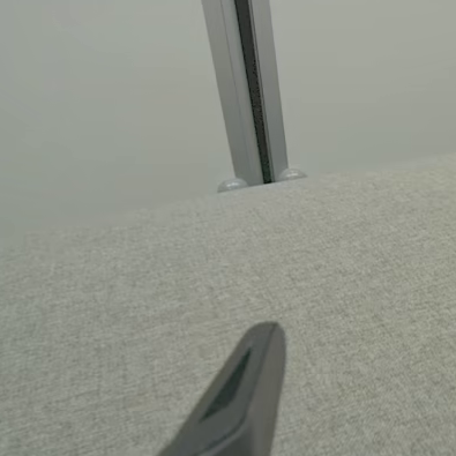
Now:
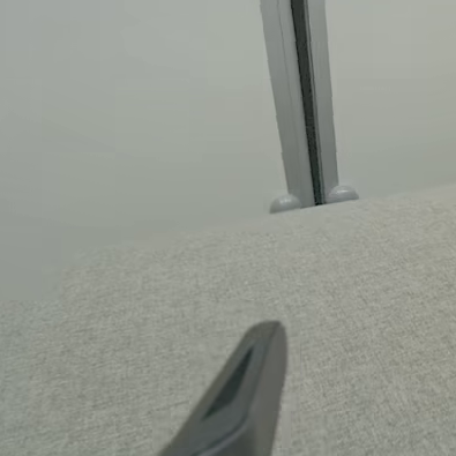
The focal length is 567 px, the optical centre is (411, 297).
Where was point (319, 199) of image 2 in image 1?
[268, 182]
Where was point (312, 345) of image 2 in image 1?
[232, 328]
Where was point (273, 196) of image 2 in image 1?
[221, 176]
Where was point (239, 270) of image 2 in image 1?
[162, 252]
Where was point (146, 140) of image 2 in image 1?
[79, 122]
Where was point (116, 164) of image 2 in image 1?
[48, 148]
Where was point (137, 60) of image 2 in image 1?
[67, 36]
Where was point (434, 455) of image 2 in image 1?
[356, 440]
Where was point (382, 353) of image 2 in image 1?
[308, 334]
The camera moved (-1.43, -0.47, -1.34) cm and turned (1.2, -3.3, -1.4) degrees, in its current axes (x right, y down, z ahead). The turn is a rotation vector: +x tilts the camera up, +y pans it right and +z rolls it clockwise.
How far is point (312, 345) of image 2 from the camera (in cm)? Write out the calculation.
Match in image 1: (232, 328)
Lens distortion: small
Corrected for the turn = (232, 328) rotated by (-1.2, 3.3, 1.4) degrees = (266, 335)
Parallax in x = 266 - 312 = -46 px
Pixels from centre = 266 - 411 = -145 px
Depth = (focal length · move right - pixels from centre · move ahead) / parallax = (567 · (-1.43) - (-145) · (-1.34)) / (-46) = (-810.81 - 194.3) / (-46) = -1005.11 / (-46) = 21.9 cm
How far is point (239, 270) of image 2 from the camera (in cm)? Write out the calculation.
Match in image 1: (162, 252)
Lens distortion: small
Corrected for the turn = (162, 252) rotated by (-1.2, 3.3, 1.4) degrees = (201, 259)
Parallax in x = 201 - 239 = -38 px
Pixels from centre = 201 - 411 = -210 px
Depth = (focal length · move right - pixels from centre · move ahead) / parallax = (567 · (-1.43) - (-210) · (-1.34)) / (-38) = (-810.81 - 281.4) / (-38) = -1092.21 / (-38) = 28.7 cm
